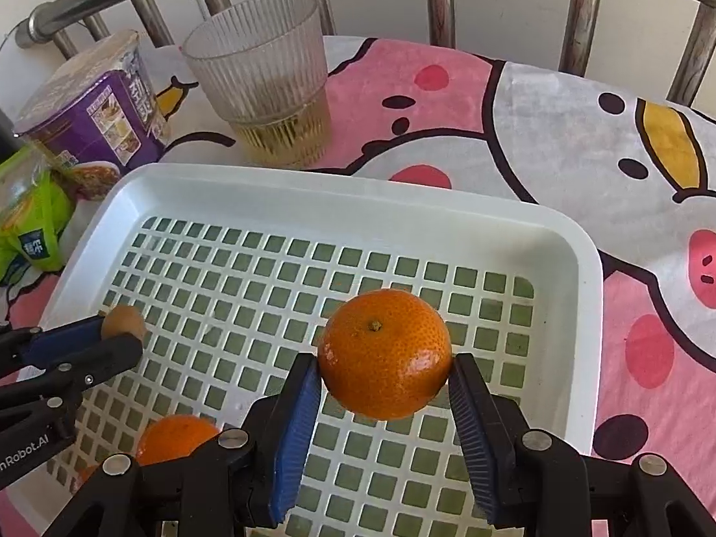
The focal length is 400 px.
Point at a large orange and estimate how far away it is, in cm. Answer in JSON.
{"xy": [383, 361], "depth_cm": 10.5}
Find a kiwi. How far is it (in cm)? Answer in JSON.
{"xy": [124, 322], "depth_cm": 17.6}
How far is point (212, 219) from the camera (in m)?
0.243
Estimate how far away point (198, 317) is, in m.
0.210
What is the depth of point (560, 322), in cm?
17.0
